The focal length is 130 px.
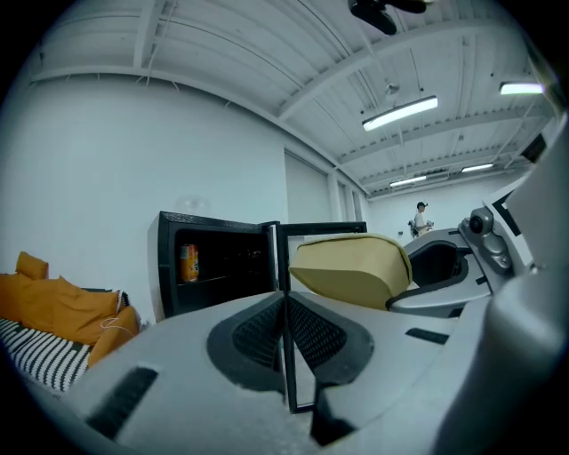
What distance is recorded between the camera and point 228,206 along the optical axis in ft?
3.817

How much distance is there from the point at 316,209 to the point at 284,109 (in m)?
1.756

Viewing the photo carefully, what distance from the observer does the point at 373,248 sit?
0.111 metres

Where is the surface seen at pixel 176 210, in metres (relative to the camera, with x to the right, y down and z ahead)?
(-0.818, -0.128, 0.849)

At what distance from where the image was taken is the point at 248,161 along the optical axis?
1388mm

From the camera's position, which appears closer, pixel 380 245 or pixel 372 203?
pixel 380 245

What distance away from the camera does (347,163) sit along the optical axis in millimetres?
2814

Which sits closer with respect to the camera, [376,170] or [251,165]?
[251,165]

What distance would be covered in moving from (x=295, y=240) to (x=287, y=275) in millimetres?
135

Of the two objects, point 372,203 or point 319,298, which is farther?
point 372,203

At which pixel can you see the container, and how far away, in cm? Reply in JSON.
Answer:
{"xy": [351, 267], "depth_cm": 11.2}

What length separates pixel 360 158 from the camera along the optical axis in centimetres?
257.3

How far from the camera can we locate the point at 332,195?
298.2 cm

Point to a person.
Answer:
(420, 216)

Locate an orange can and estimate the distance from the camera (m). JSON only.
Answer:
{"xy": [188, 263], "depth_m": 0.333}

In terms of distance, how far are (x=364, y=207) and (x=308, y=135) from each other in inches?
116.78

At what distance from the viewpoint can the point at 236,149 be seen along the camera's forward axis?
1.286m

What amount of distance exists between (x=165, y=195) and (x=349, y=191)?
398.5 centimetres

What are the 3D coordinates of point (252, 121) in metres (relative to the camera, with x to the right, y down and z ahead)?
(-0.442, -1.435, 1.511)

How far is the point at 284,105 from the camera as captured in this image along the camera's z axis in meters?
1.585
